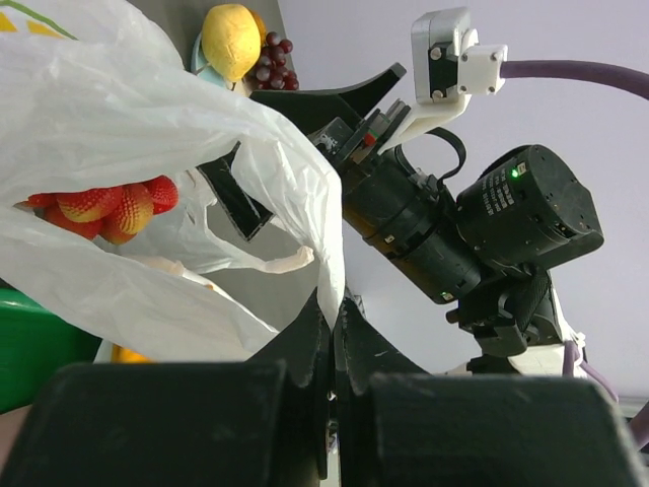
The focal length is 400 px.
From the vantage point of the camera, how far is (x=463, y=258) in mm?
253

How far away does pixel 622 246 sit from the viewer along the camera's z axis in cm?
72.9

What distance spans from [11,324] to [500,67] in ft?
1.19

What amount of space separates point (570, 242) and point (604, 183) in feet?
1.99

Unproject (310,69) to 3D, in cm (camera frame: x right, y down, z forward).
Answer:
(-3.8, -35.0, 79.1)

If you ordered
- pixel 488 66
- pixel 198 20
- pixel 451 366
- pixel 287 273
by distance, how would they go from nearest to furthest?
pixel 488 66, pixel 198 20, pixel 287 273, pixel 451 366

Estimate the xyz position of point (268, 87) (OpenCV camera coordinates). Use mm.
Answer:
(-90, -230, 581)

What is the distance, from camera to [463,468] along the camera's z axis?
0.096 ft

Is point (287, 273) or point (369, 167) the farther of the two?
point (287, 273)

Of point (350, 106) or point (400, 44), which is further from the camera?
point (400, 44)

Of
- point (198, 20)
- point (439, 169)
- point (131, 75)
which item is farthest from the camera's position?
point (439, 169)

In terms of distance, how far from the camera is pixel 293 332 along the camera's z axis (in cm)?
10.1

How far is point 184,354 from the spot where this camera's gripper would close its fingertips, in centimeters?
7.2

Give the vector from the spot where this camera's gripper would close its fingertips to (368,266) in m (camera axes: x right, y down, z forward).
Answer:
(0.091, 0.033, 0.792)

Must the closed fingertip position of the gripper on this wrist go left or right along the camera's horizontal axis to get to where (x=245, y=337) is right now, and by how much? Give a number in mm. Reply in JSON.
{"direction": "left", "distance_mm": 36}

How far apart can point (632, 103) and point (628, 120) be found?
2.6 cm

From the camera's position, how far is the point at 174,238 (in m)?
0.39

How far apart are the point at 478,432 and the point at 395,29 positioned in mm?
803

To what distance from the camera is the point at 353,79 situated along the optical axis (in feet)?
2.54

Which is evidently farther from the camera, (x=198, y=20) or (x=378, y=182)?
(x=198, y=20)

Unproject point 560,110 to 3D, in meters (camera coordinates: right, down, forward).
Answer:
(0.399, -0.232, 0.679)

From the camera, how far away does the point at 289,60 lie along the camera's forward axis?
2.467 feet

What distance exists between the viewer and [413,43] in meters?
0.19

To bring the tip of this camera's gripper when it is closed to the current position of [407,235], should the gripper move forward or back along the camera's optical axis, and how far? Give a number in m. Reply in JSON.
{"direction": "forward", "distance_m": 0.101}

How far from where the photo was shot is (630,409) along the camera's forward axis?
848mm

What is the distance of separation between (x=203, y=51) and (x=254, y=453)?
0.56 meters

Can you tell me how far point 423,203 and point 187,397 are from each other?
23.1 cm
